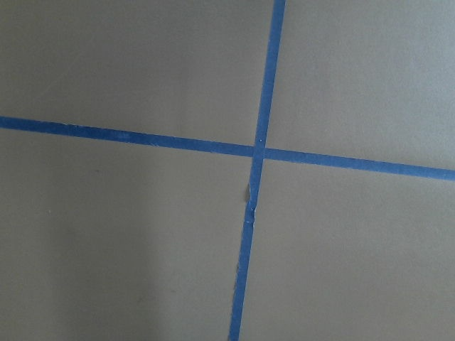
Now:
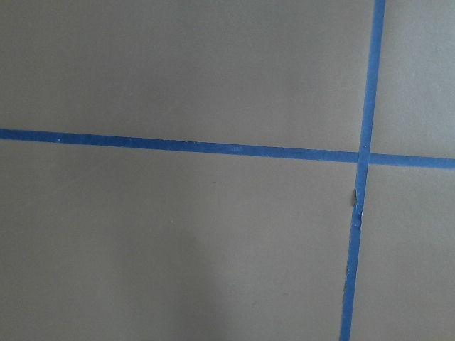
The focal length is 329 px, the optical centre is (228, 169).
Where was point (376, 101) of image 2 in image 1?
[273, 94]
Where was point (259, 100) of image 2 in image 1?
[149, 84]
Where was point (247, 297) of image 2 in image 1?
[132, 294]
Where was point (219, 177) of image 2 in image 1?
[103, 166]
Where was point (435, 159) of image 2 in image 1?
[331, 157]
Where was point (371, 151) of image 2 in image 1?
[266, 146]
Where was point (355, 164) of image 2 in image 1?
[250, 158]
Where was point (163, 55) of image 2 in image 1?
[42, 27]
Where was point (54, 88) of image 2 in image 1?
out of view
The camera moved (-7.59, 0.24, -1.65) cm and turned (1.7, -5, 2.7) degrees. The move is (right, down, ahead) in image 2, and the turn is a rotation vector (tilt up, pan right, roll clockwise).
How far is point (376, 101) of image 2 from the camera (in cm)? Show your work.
Match in image 1: (273, 94)
Lens distortion: small
Without the rotation = (273, 94) rotated by (-1.7, 5, -2.7) degrees = (299, 100)
Shift in x = 299 - 376 = -77 px
Pixels from centre = 299 - 228 = 71 px
Depth = (focal length * move right - pixels from centre * move ahead) / shift = (329 * (-7.59) - 71 * (-1.65)) / (-77) = (-2497.11 - (-117.15)) / (-77) = -2379.96 / (-77) = 30.9 cm
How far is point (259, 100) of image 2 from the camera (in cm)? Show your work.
Match in image 1: (149, 84)
Lens distortion: small
Without the rotation = (149, 84) rotated by (-1.7, 5, -2.7) degrees = (176, 99)
Shift in x = 176 - 259 = -83 px
Pixels from centre = 176 - 228 = -52 px
Depth = (focal length * move right - pixels from centre * move ahead) / shift = (329 * (-7.59) - (-52) * (-1.65)) / (-83) = (-2497.11 - 85.8) / (-83) = -2582.91 / (-83) = 31.1 cm
